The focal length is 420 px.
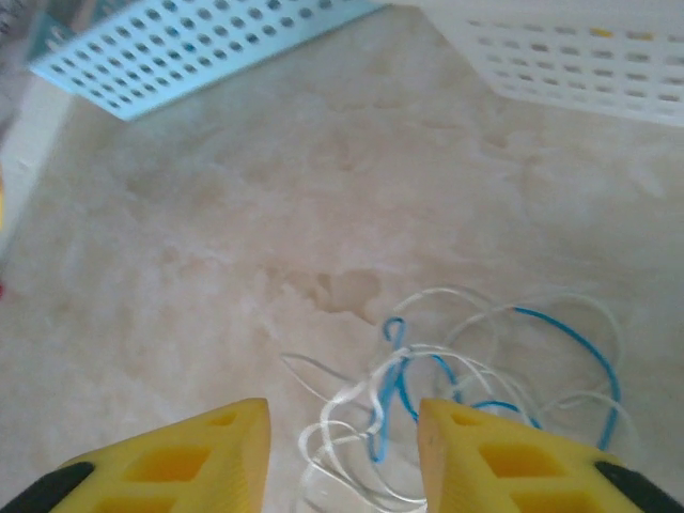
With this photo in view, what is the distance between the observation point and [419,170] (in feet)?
0.747

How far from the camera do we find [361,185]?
24.2 cm

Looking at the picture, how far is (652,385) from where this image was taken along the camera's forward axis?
0.153 m

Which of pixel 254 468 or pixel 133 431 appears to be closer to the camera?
pixel 254 468

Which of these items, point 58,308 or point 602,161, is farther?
point 58,308

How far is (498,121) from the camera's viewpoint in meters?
0.216

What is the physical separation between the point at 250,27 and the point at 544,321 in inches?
10.33

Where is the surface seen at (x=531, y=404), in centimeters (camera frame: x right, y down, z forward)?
(7.7, 5.8, 16.9)

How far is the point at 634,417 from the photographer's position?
0.501 feet

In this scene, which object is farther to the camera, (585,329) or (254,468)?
(585,329)

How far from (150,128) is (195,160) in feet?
0.262

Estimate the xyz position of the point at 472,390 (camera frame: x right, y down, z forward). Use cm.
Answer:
(5.6, 5.6, 18.0)

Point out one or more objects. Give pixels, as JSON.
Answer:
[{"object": "cables", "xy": [460, 379]}]

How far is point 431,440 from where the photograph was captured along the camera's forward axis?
83mm

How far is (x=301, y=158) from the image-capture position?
27.0 centimetres

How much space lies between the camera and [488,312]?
18.8 centimetres

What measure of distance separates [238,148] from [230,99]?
0.170ft

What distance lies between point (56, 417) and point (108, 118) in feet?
0.896
